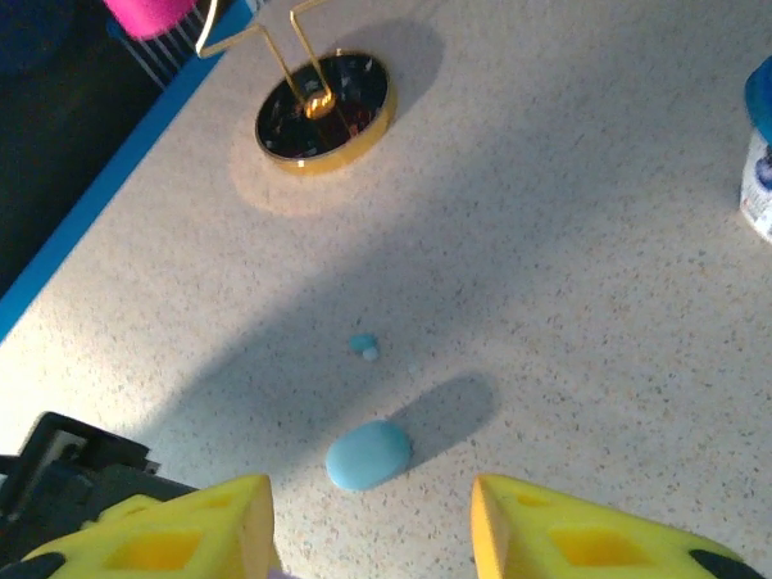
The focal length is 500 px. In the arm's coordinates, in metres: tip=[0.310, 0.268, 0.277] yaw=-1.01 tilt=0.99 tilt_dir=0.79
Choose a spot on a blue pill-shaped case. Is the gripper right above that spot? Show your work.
Blue pill-shaped case: at (368, 455)
Going straight down, the gripper lands at: (508, 556)
Error right in the image ≈ -0.082 m
Error up in the image ≈ 0.063 m
Image right, in the arm's axes = (cos(yaw), sin(yaw)) = (cos(-1.01), sin(-1.01)) = (0.532, -0.847)
Image up, in the arm's axes = (-sin(yaw), cos(yaw)) = (0.847, 0.532)
Move = error right × image right + error up × image up = -0.082 × (0.532, -0.847) + 0.063 × (0.847, 0.532) = (0.010, 0.103) m
Target = tip + move = (0.310, 0.268) + (0.010, 0.103) = (0.320, 0.371) m
Distance to move = √(0.010² + 0.103²) = 0.103 m
Lined up (within 0.02 m)? 0.103 ≥ 0.02, so no
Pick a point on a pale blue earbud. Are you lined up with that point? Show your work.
Pale blue earbud: at (362, 344)
Going straight down, the gripper lands at: (508, 556)
Error right in the image ≈ -0.091 m
Error up in the image ≈ 0.153 m
Image right, in the arm's axes = (cos(yaw), sin(yaw)) = (cos(-1.01), sin(-1.01)) = (0.532, -0.847)
Image up, in the arm's axes = (-sin(yaw), cos(yaw)) = (0.847, 0.532)
Move = error right × image right + error up × image up = -0.091 × (0.532, -0.847) + 0.153 × (0.847, 0.532) = (0.081, 0.158) m
Target = tip + move = (0.310, 0.268) + (0.081, 0.158) = (0.391, 0.426) m
Distance to move = √(0.081² + 0.158²) = 0.178 m
Lined up (within 0.02 m)? 0.178 ≥ 0.02, so no
